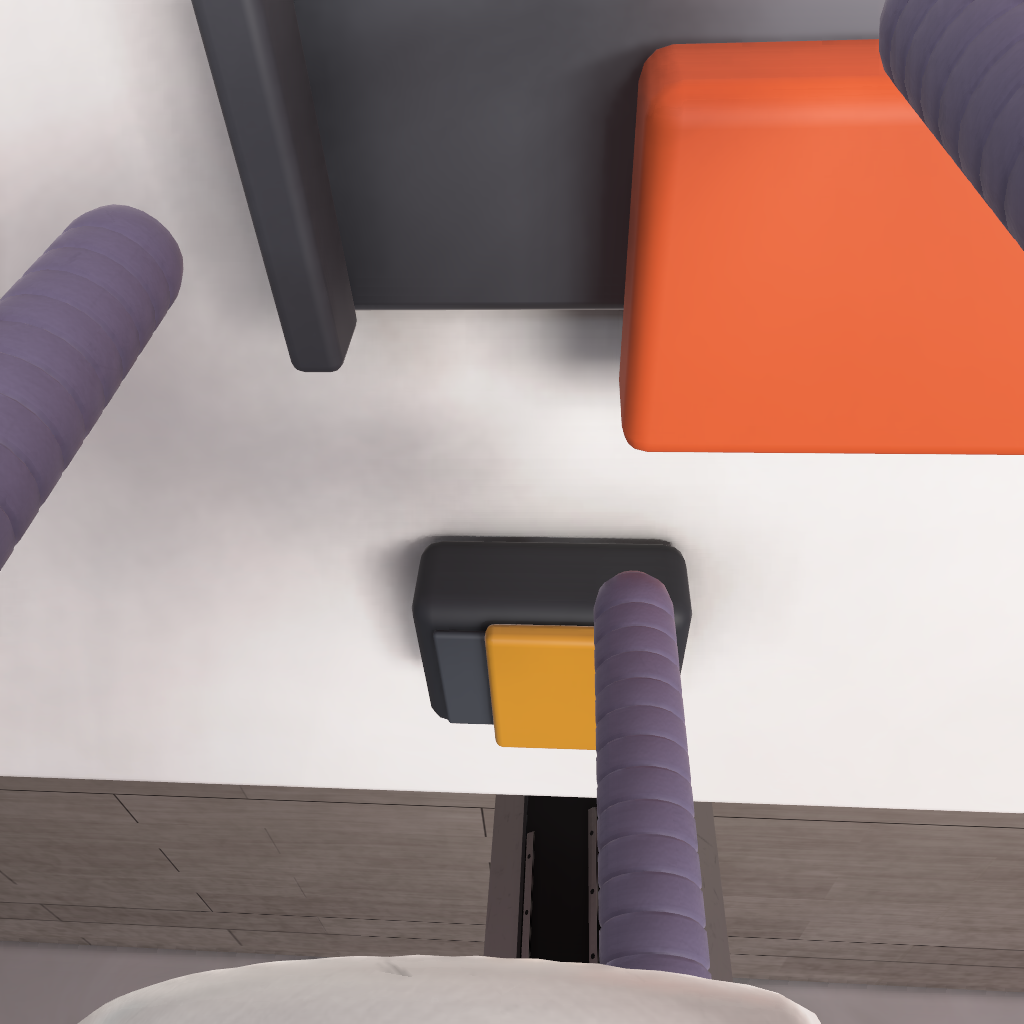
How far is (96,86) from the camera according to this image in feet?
0.598

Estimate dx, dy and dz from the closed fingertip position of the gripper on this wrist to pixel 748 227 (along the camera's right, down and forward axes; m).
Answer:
(0.036, -0.021, 0.010)

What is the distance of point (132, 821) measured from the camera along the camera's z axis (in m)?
2.349

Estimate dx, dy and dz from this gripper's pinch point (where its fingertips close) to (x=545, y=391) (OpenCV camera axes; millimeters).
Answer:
(3, -4, 98)

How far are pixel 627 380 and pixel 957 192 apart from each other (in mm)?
69

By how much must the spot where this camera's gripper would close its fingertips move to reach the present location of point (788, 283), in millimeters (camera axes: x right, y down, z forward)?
(45, -13, 17)

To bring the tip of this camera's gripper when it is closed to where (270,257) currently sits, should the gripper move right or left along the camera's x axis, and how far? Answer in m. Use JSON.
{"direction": "left", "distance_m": 0.055}

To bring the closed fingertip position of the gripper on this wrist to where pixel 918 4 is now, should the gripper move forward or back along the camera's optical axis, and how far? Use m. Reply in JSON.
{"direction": "back", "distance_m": 0.050}

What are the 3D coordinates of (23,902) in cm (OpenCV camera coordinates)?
(-172.9, 138.2, 290.9)

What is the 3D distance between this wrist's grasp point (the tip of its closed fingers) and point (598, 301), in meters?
0.061

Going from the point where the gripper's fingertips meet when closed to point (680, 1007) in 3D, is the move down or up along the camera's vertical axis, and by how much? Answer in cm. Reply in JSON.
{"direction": "down", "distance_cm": 5.4}

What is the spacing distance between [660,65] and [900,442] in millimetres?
94

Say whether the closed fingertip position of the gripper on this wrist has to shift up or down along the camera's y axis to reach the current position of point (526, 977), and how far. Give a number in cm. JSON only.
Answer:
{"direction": "down", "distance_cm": 5.3}

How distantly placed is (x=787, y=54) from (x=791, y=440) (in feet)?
0.249

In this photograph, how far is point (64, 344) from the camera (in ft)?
0.324

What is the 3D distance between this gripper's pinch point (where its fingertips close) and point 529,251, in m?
0.056

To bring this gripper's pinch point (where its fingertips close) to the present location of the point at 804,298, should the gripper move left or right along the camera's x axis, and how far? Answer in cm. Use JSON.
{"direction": "right", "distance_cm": 4.9}

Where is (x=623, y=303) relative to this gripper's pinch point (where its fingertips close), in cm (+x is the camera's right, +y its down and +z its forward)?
(1.9, -1.9, 5.6)

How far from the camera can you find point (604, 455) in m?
0.251

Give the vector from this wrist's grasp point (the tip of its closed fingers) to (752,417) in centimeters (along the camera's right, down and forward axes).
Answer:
(4.5, 1.0, 4.0)
